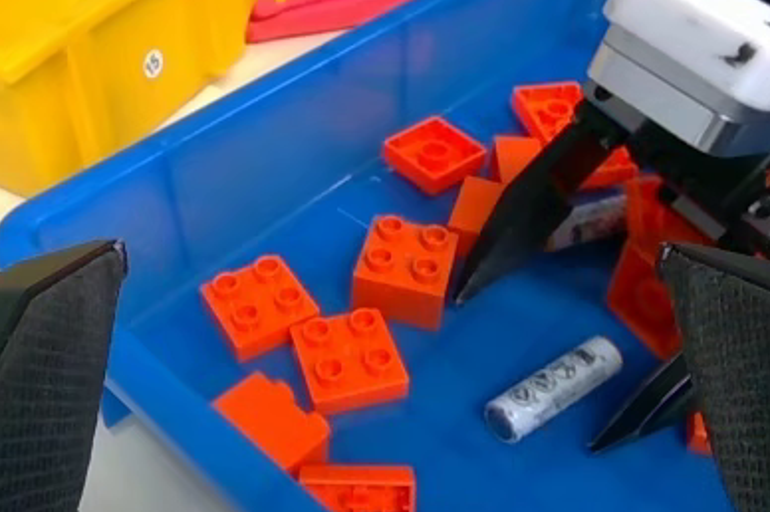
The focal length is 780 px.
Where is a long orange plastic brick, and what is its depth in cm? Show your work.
Position in the image: (256, 302)
Opposite edges: (221, 326), (297, 284)
Span in the image = √((297 - 221)² + (326 - 284)²) = 87 px
Actual span ≈ 2.8 cm
Distance = focal length × actual span / span in the image = 780 × 2.8 / 87 = 25.1 cm
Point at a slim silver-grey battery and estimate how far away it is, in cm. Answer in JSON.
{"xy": [540, 397], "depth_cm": 22.7}
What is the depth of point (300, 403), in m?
0.237
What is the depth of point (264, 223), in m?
0.292
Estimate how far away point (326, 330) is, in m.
0.245
